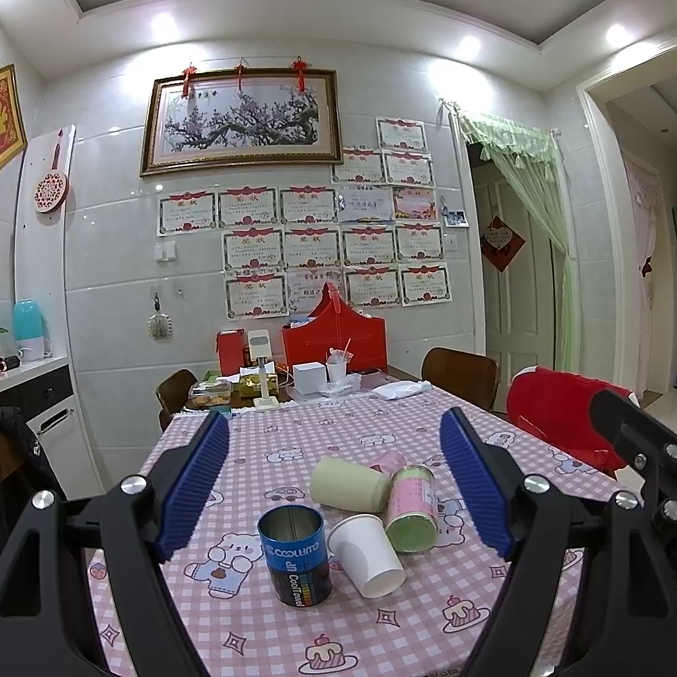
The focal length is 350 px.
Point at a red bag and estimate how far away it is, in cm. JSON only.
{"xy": [334, 336], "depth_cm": 137.5}
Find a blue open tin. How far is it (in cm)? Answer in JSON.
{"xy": [296, 554], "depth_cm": 27.1}
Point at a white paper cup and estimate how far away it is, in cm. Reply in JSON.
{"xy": [368, 553], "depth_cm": 31.1}
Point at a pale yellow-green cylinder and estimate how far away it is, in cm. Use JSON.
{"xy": [349, 485], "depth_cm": 46.1}
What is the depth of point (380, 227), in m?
1.609
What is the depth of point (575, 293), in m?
1.928
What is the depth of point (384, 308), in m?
1.642
